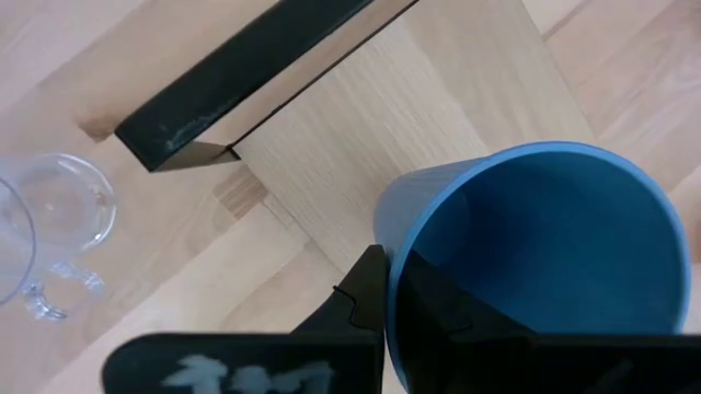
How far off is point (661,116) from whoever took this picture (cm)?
The z-distance from the camera to point (661,116) is 31.0 centimeters.
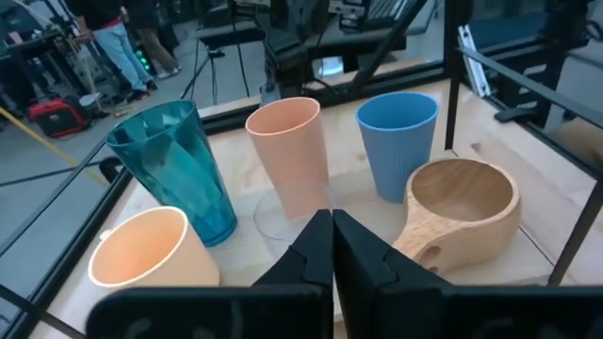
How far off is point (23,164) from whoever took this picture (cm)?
The z-distance from the camera to point (23,164) is 342.3 centimeters.
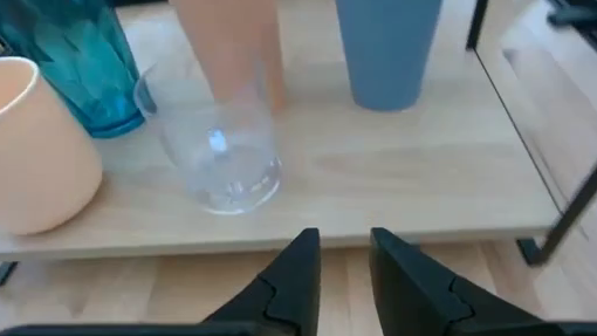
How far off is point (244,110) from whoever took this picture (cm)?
The z-distance from the camera to point (244,110) is 22.3 centimeters.
